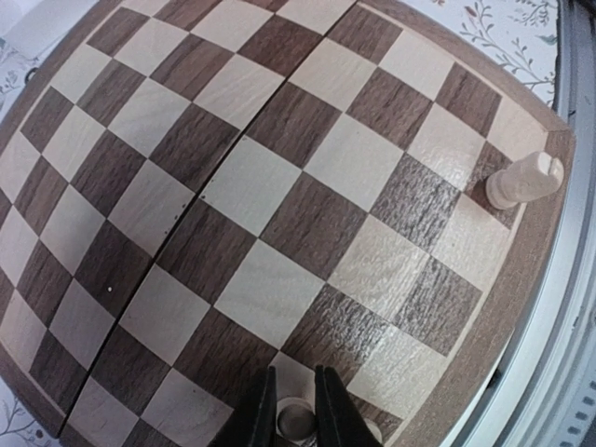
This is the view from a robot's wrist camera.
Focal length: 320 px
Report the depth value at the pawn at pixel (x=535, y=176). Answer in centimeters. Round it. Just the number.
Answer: 9
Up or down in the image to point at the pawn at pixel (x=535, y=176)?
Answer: up
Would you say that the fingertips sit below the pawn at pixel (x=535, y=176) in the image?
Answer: yes
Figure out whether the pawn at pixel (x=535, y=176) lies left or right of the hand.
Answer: right
